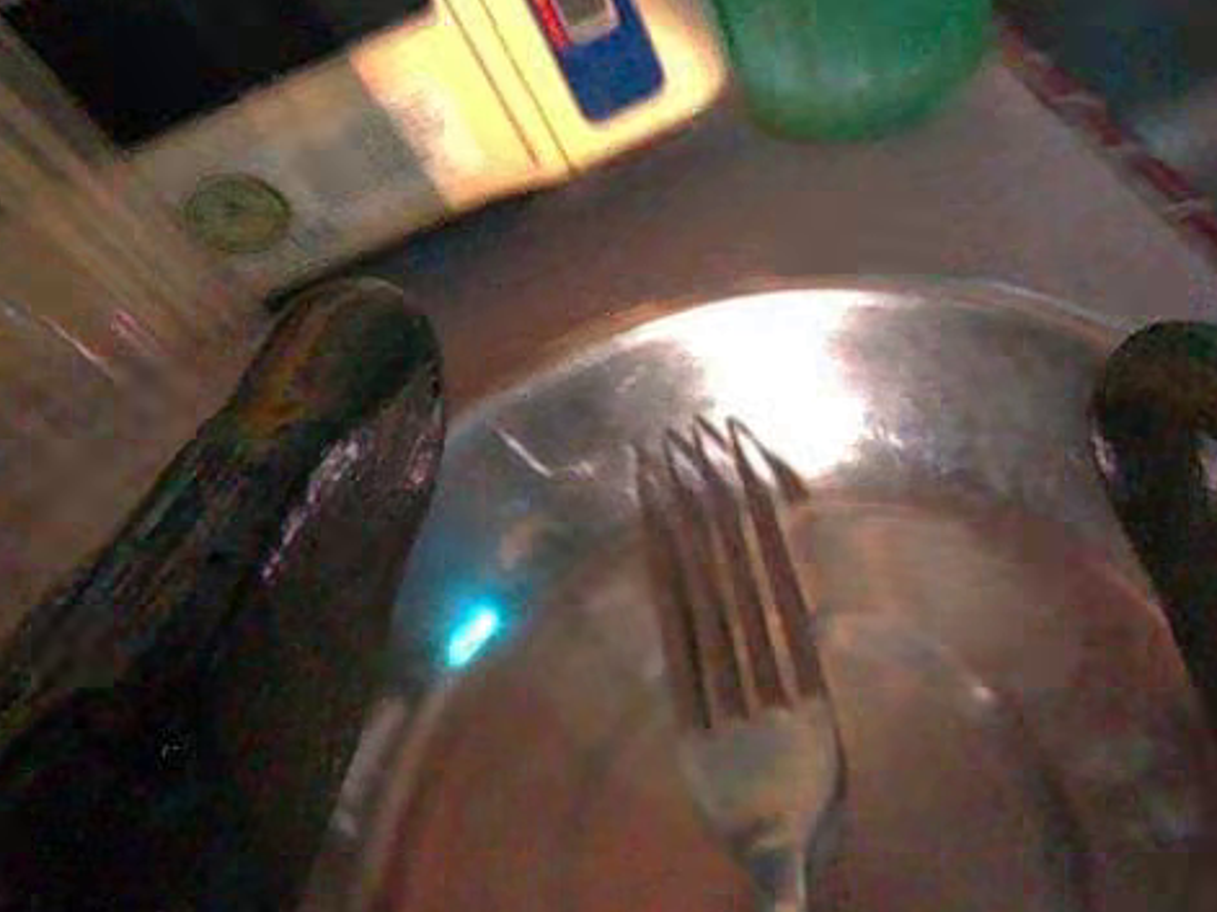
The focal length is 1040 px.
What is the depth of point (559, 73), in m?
0.209
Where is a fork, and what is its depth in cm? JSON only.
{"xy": [745, 704], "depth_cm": 16.2}
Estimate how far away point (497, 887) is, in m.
0.153
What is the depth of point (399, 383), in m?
0.087
